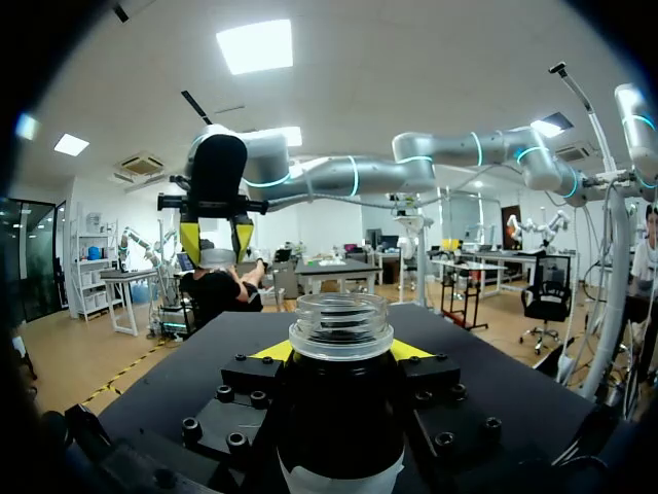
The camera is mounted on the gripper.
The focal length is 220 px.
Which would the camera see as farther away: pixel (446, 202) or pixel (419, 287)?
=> Pixel (446, 202)
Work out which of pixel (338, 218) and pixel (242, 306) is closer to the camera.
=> Pixel (242, 306)
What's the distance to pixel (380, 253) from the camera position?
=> ~420 cm
